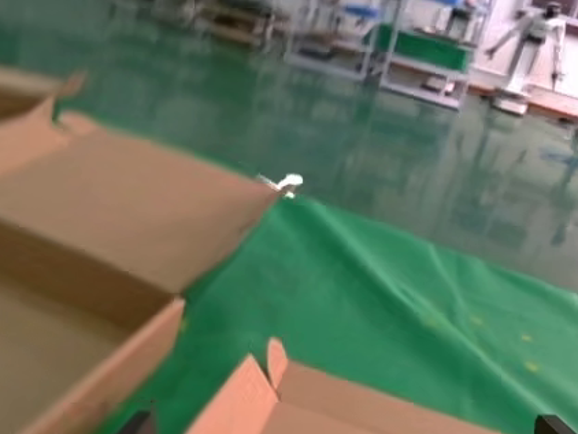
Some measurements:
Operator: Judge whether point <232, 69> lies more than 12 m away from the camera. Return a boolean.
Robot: false
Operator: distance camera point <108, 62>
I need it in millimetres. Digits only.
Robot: 4329
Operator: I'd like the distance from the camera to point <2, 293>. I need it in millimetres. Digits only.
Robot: 472
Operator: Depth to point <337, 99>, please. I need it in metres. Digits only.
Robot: 4.981
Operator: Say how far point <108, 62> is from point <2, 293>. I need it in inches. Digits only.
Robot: 166.7
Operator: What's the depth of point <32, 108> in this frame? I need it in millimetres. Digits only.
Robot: 794
